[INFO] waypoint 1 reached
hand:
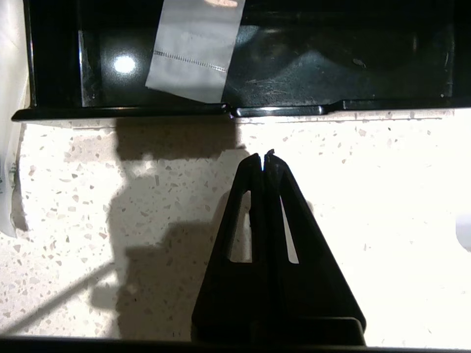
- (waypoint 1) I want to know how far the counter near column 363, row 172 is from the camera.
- 18.5 centimeters
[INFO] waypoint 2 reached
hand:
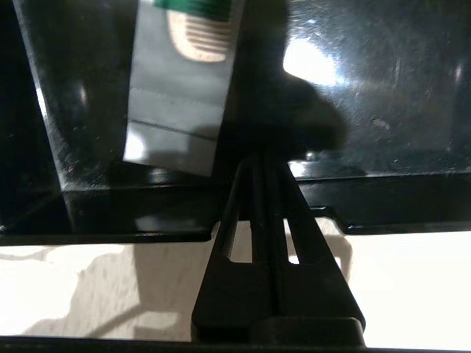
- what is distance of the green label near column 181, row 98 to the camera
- 14.0 centimeters
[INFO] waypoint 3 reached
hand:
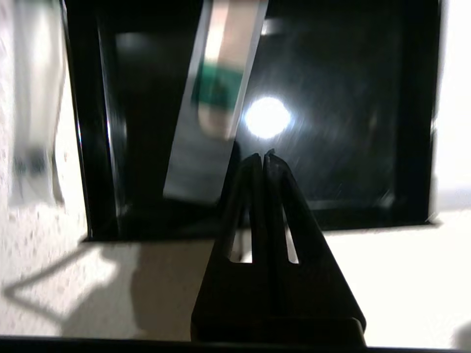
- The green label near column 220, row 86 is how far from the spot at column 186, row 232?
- 10.0 centimeters
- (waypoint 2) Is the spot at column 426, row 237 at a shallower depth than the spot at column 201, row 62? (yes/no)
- no
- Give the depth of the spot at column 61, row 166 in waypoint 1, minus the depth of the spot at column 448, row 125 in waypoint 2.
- 4.1 centimeters
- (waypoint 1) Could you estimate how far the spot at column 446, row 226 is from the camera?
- 18.7 centimeters
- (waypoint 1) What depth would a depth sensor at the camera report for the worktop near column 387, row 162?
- 18.5 centimeters
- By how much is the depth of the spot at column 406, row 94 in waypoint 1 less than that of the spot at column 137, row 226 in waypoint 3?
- 5.2 centimeters
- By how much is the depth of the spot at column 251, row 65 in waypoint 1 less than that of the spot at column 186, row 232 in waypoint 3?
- 5.0 centimeters
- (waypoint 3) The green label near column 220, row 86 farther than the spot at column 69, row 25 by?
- 3.2 centimeters
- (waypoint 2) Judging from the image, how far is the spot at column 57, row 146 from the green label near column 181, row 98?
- 6.3 centimeters
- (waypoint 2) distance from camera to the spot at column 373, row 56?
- 13.1 centimeters
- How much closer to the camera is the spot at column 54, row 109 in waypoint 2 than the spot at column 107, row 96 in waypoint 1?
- 2.6 centimeters
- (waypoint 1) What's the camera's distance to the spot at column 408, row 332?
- 18.9 centimeters
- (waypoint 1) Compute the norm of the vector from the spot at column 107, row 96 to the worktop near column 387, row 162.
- 16.1 centimeters
